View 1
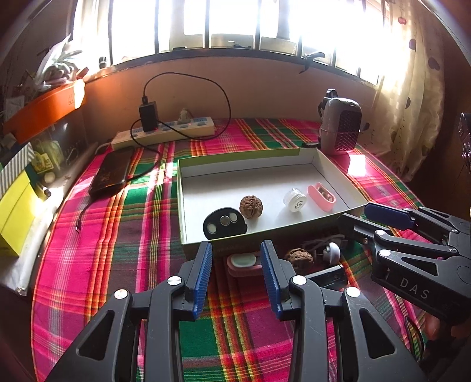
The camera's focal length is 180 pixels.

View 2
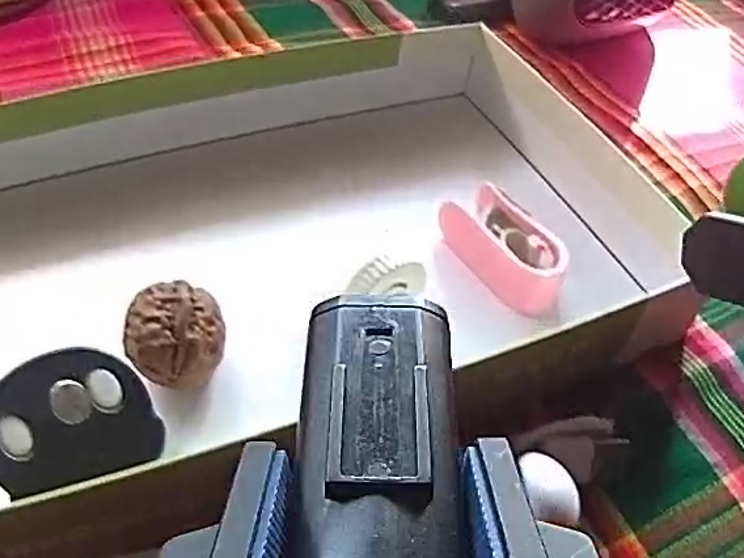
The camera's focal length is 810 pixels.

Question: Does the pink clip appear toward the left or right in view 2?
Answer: right

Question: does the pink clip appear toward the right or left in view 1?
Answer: right

